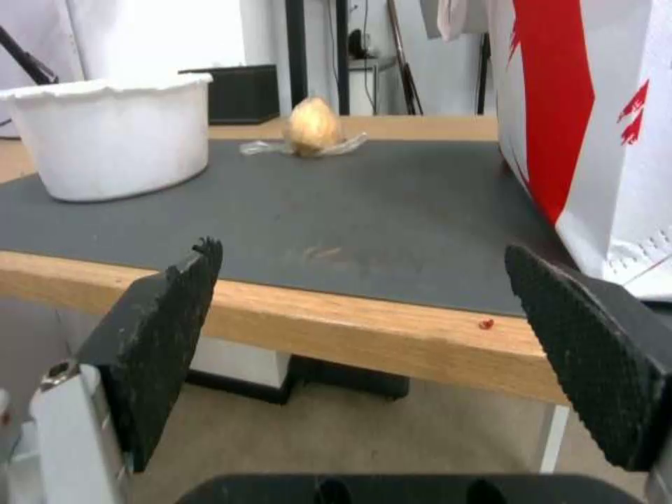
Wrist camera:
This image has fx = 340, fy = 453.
(1) Say whether the spot at pixel (220, 365) sits closer to the lens than the bowl at (113, 133) does. (yes/no)
Solution: No.
(2) What is the direct line distance between the white-and-red takeout bag at (596, 126) and the bowl at (113, 133)? Reply in plain English.
Solution: Roughly 16.5 in.
(3) Work out how far the white-and-red takeout bag at (596, 126) is from the camera's viewpoint. Reply in plain English.
Solution: It's roughly 7.7 in from the lens.
(4) The tiny red crumb at (485, 324) is how far from the camera? Reply in plain English.
Solution: The camera is 7.9 in from the tiny red crumb at (485, 324).
(5) I'd like the distance from the camera to the spot at pixel (502, 458). Reply in plain English.
Solution: Somewhere near 39.8 in.
(6) Which is farther away in this picture, the spot at pixel (381, 78) or the spot at pixel (297, 443)? Reply in plain English.
Solution: the spot at pixel (381, 78)
(7) How distant is the spot at pixel (654, 161) from the tiny red crumb at (485, 324)? Reply in plain English.
Solution: It comes to 4.3 in.
(8) Work out how far the spot at pixel (654, 161) is from the camera's viewpoint. Reply in plain English.
Solution: About 7.1 in from the camera.
